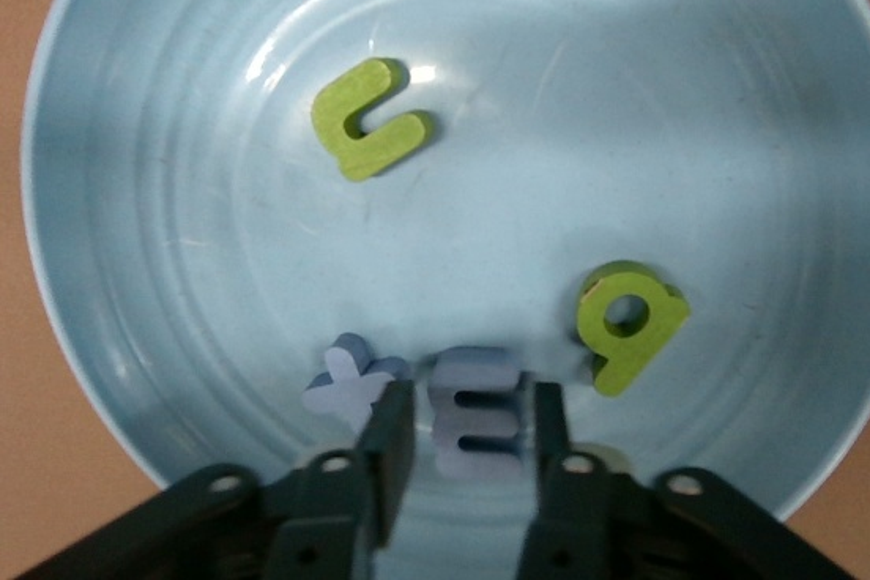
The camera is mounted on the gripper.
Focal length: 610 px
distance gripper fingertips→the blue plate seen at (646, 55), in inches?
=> 4.3 inches
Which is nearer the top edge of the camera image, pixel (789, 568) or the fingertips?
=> the fingertips
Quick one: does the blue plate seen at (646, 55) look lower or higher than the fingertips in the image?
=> higher
